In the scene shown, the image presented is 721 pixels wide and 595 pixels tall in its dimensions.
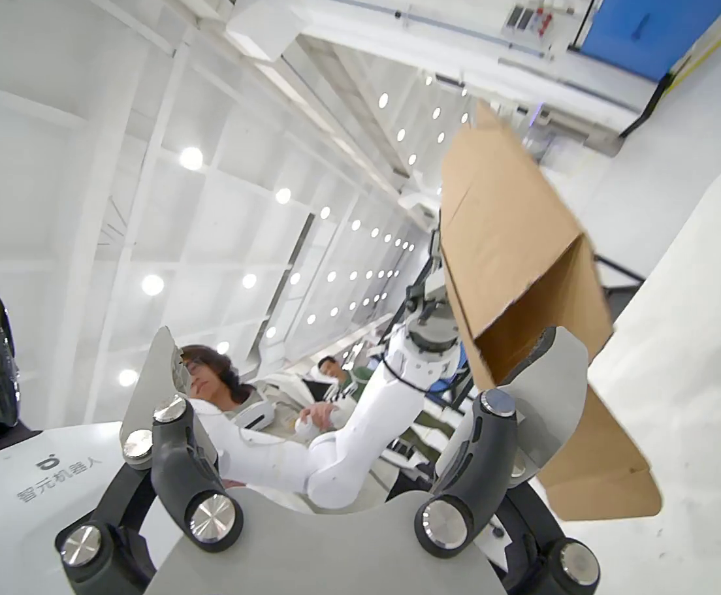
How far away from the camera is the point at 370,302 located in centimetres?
631.7

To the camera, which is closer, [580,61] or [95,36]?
[95,36]

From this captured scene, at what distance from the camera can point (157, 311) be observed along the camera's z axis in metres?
3.29

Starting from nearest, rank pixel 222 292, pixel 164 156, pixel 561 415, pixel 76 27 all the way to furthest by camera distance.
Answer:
pixel 561 415
pixel 76 27
pixel 164 156
pixel 222 292

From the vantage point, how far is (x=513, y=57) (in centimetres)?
289.3

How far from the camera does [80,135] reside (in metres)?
2.17

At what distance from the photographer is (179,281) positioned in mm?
3371

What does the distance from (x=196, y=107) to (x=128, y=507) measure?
371.2 centimetres

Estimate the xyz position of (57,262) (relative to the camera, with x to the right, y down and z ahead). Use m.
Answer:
(-2.497, -0.292, 2.331)

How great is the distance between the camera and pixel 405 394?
448 millimetres

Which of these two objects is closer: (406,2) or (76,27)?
(76,27)

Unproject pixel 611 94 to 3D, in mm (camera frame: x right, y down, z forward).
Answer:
(2230, -1806, 2734)

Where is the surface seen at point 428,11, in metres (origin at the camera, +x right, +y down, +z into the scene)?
(0.624, -2.648, 2.837)

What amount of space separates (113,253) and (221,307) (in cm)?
152.1

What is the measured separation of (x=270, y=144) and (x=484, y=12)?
2558 mm

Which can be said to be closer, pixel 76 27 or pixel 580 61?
pixel 76 27

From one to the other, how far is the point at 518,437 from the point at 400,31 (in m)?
3.80

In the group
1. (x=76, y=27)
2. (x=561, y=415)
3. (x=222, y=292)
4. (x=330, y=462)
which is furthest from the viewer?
(x=222, y=292)

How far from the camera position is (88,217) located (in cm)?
237.0

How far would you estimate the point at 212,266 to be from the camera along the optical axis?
3.66m

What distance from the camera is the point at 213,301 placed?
12.839 feet

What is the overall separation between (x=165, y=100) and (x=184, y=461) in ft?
11.49

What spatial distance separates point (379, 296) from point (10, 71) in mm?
5498
